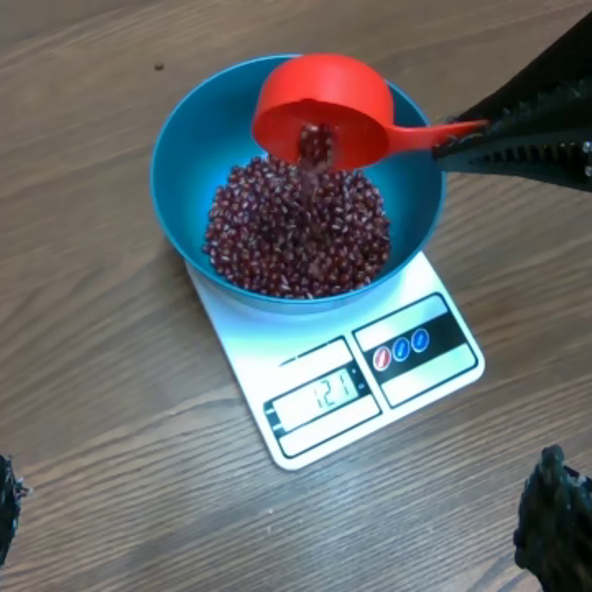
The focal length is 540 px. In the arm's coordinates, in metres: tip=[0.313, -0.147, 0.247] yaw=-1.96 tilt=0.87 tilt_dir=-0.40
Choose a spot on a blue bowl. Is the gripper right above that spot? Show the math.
Blue bowl: at (180, 181)
Going straight down, the gripper lands at: (272, 520)
Gap right in the picture ≈ -0.058 m
Gap up in the picture ≈ 0.190 m
Picture right, in the arm's axes = (cos(yaw), sin(yaw)) = (cos(-1.96), sin(-1.96)) = (-0.379, -0.925)
Picture up, in the arm's axes = (-sin(yaw), cos(yaw)) = (0.925, -0.379)
Move = gap right × picture right + gap up × picture up = -0.058 × (-0.379, -0.925) + 0.190 × (0.925, -0.379) = (0.198, -0.018) m
Target = tip + move = (0.313, -0.147) + (0.198, -0.018) = (0.511, -0.165) m
Distance to move = √(0.198² + (-0.018)²) = 0.199 m
Lined up (within 0.02 m)? 0.199 ≥ 0.02, so no
